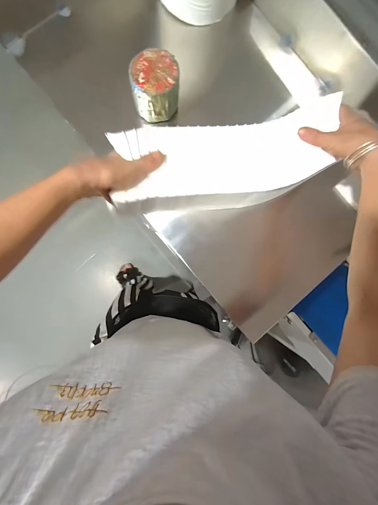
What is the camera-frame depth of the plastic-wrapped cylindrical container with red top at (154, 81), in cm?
45.6
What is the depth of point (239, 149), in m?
0.377
